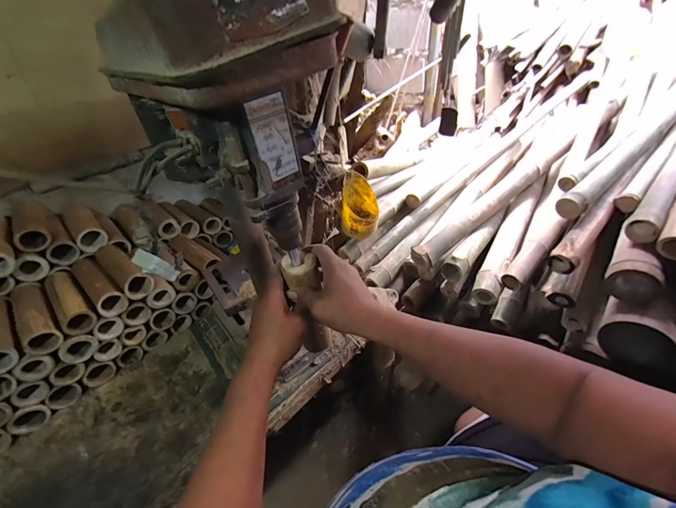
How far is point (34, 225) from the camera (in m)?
0.671
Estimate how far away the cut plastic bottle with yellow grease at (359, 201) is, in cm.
79.8
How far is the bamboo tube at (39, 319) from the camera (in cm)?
61.2
